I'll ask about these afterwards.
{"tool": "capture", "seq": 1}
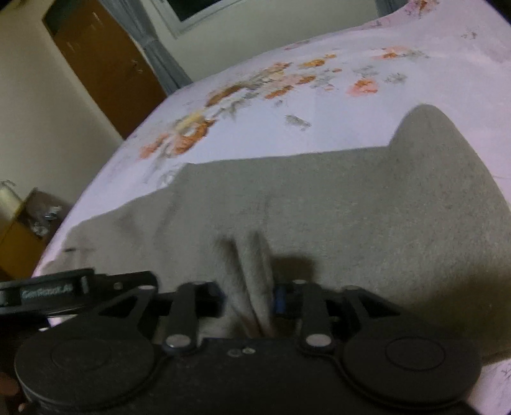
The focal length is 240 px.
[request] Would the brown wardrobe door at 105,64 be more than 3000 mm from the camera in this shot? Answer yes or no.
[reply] no
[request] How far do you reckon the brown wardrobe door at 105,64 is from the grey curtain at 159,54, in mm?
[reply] approx. 720 mm
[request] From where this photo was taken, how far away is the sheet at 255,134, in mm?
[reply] approx. 345 mm
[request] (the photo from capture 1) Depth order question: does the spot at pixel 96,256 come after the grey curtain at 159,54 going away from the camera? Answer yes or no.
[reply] no
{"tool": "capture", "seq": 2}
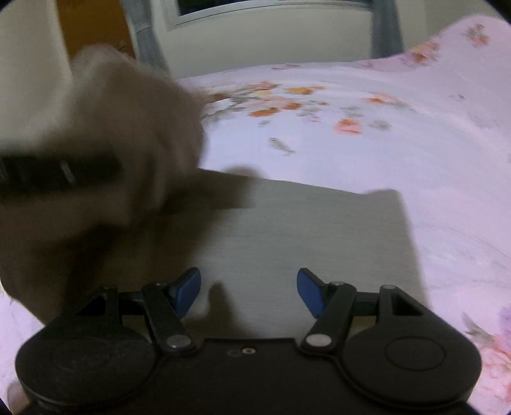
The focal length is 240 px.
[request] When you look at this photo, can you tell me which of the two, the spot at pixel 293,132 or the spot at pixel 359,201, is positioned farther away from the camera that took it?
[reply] the spot at pixel 293,132
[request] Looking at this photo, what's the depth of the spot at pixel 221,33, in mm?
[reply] approx. 1428 mm
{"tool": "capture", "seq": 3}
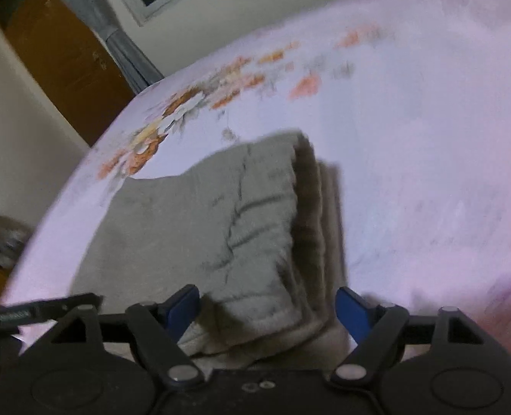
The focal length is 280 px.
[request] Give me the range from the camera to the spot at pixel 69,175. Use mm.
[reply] approx. 2253 mm
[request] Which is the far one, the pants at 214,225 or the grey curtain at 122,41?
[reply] the grey curtain
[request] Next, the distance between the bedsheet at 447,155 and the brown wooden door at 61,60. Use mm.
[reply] approx. 2691 mm
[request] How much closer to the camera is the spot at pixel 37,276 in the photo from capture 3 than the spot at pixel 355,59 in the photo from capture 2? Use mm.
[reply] 936 mm
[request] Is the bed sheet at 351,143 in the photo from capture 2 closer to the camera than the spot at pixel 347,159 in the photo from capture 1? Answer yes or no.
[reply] no
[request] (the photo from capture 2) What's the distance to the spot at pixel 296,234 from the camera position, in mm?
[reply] approx. 211 mm
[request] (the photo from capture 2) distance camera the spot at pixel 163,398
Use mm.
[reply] approx. 36 mm
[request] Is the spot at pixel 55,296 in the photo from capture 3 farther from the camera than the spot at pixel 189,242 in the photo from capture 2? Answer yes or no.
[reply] yes
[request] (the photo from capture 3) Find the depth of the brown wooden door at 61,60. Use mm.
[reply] approx. 1756 mm
